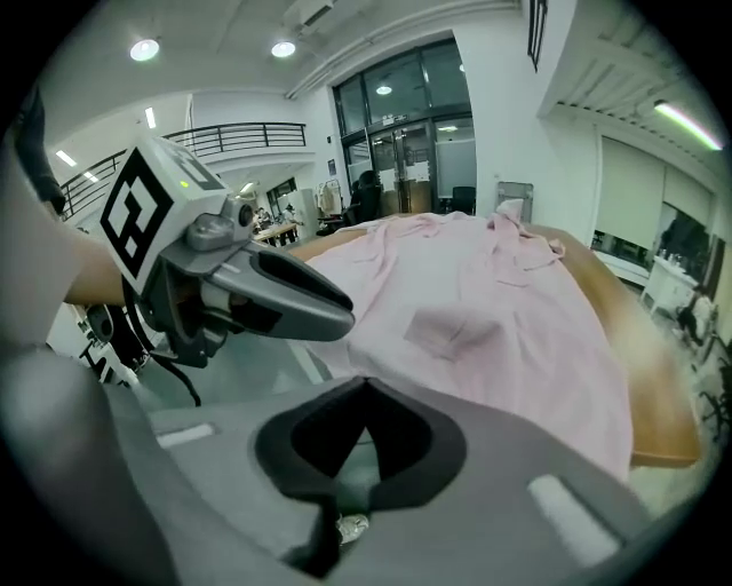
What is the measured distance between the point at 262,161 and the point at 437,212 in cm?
475.5

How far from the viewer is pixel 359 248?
0.45m

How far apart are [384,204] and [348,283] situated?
192.12 inches

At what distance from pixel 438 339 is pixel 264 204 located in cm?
785.3

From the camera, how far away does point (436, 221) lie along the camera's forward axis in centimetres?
59.6

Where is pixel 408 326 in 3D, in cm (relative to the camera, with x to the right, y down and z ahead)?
(4.7, 3.8, 19.3)

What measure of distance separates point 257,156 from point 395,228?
528.0cm

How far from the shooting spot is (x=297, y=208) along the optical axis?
5470 millimetres

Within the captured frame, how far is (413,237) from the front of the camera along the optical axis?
0.50 m

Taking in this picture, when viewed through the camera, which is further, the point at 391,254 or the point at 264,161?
the point at 264,161

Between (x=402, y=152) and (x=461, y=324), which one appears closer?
(x=461, y=324)

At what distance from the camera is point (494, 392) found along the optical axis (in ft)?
0.39

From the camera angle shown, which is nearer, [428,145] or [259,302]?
[259,302]

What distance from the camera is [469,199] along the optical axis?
118.07 inches

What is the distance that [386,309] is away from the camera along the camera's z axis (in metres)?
0.23

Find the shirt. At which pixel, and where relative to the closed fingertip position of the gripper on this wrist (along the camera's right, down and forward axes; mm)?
(493, 309), offset (165, -33, 81)

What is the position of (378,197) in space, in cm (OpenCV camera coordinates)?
(11.7, -108.0, 178.8)

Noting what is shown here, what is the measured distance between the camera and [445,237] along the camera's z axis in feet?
1.57
